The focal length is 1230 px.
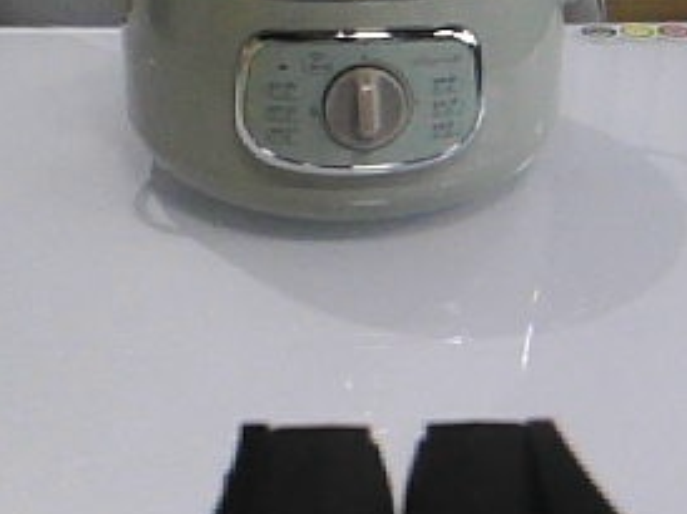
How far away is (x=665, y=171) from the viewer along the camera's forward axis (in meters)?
0.704

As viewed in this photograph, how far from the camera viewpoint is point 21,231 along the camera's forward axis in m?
0.648

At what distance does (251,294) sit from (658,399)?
19.7 centimetres

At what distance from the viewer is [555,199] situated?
676mm

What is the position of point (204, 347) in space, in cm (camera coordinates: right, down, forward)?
(-6.3, 4.1, 56.5)

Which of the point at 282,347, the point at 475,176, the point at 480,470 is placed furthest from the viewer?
the point at 475,176

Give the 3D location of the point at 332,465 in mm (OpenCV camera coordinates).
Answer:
(-1, 19, 114)

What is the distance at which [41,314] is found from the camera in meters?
0.586

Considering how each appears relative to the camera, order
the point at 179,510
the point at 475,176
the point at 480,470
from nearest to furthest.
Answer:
the point at 480,470
the point at 179,510
the point at 475,176

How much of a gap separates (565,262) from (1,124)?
1.166ft

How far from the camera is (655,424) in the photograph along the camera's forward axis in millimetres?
515

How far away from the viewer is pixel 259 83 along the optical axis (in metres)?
0.579

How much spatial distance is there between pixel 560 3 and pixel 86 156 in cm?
28.4

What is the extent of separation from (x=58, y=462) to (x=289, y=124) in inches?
7.38

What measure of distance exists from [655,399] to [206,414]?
0.625ft

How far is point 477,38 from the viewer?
1.923ft

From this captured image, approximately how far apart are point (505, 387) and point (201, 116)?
0.201m

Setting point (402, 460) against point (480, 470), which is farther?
point (402, 460)

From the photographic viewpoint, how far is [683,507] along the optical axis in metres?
0.473

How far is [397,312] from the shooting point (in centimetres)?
58.7

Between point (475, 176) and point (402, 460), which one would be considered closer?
point (402, 460)

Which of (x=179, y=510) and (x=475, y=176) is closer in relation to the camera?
(x=179, y=510)

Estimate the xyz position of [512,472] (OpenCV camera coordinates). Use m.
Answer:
(0.015, 0.019, 0.113)
